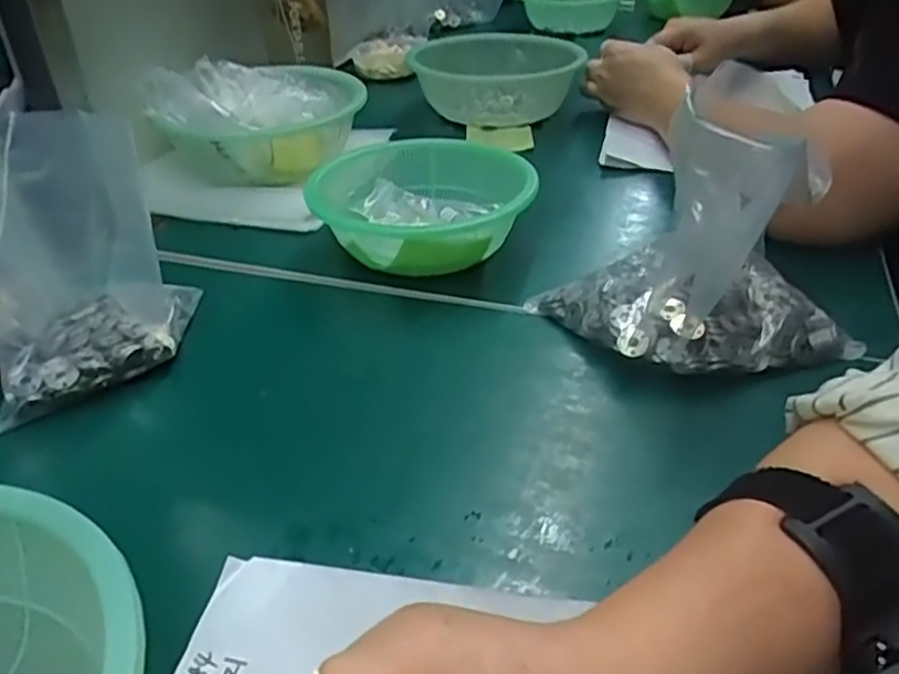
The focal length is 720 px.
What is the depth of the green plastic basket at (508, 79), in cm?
82.3
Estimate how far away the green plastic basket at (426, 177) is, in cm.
53.8
